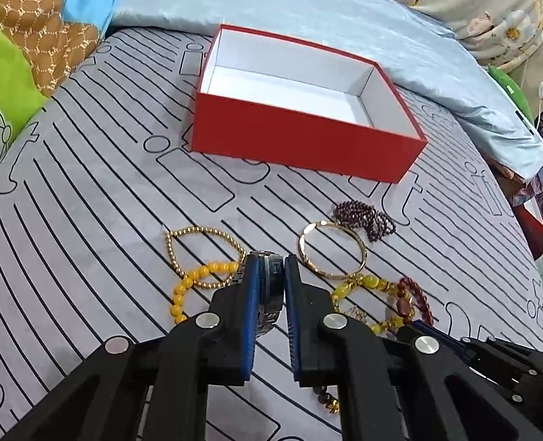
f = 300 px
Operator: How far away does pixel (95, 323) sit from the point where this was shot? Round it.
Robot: 16 cm
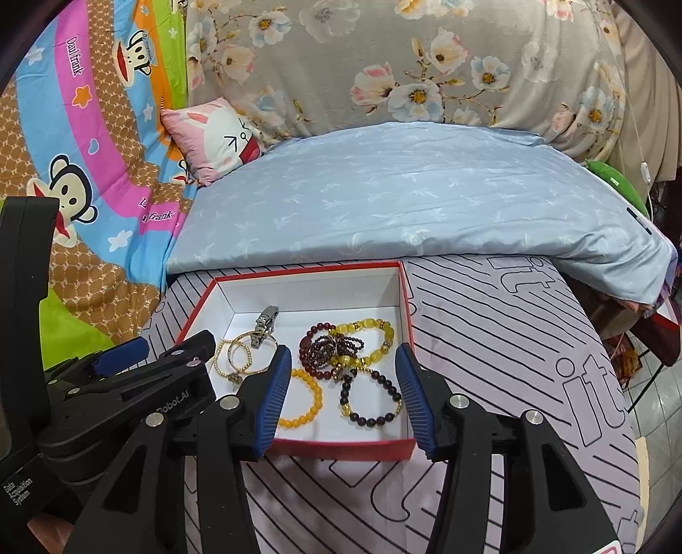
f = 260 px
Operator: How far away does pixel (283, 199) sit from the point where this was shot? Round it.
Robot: 53 cm
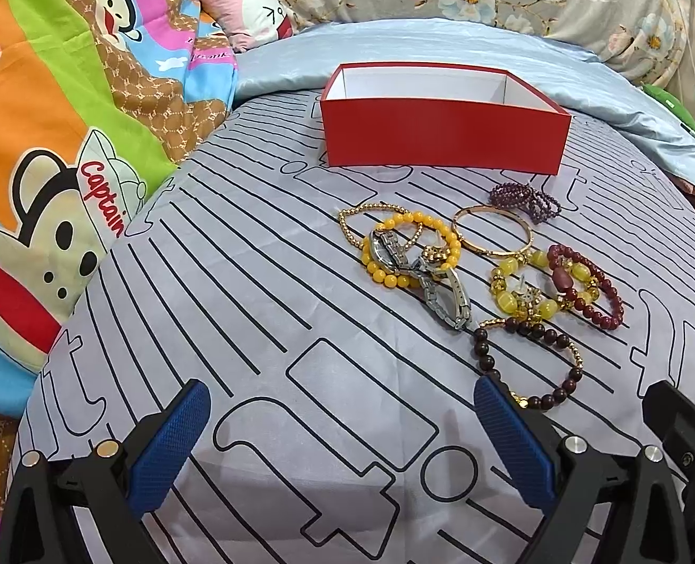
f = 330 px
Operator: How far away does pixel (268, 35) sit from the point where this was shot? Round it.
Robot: 79 cm
